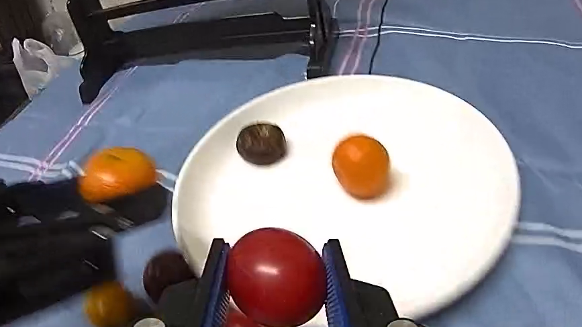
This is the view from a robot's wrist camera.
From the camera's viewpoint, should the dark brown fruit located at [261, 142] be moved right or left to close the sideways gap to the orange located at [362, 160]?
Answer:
right
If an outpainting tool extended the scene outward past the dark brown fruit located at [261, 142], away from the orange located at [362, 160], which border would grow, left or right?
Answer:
left
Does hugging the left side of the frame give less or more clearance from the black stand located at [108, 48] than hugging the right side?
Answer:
less
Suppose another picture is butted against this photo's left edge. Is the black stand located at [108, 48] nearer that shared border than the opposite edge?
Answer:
yes
